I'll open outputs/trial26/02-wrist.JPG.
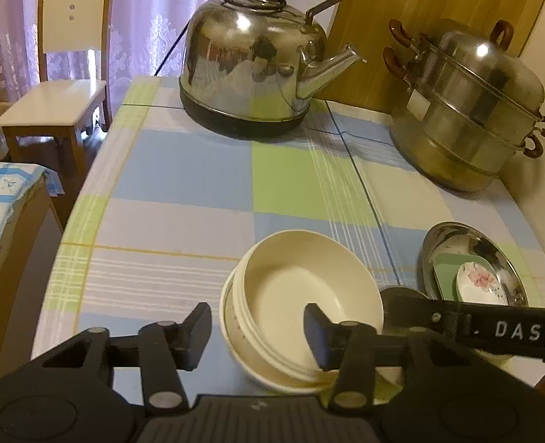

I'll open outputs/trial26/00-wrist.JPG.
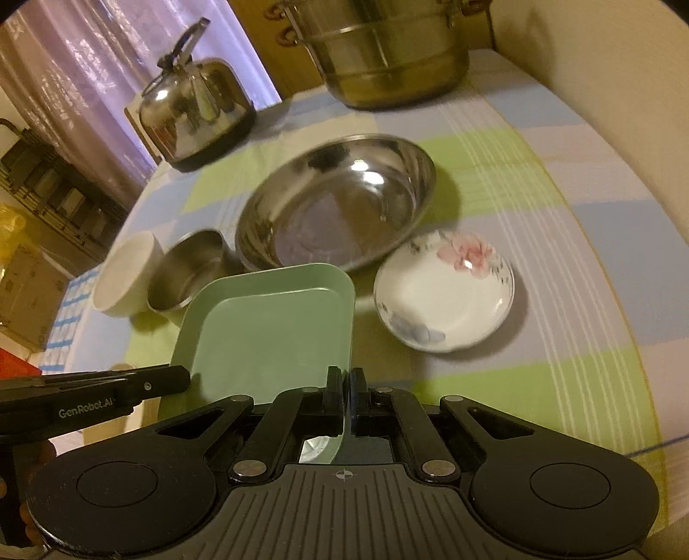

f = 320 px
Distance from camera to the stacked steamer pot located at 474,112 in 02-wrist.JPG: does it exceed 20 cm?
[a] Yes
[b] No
a
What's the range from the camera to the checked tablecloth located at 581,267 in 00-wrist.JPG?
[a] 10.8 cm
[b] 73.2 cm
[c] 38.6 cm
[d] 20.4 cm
d
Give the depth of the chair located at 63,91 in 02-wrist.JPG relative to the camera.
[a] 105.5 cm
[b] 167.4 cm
a
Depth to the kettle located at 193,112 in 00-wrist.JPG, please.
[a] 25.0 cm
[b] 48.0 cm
b
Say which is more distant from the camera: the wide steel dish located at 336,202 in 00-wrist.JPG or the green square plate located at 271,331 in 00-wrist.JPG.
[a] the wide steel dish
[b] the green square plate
a
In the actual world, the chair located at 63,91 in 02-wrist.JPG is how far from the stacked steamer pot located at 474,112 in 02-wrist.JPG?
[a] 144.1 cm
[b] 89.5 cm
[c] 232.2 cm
a
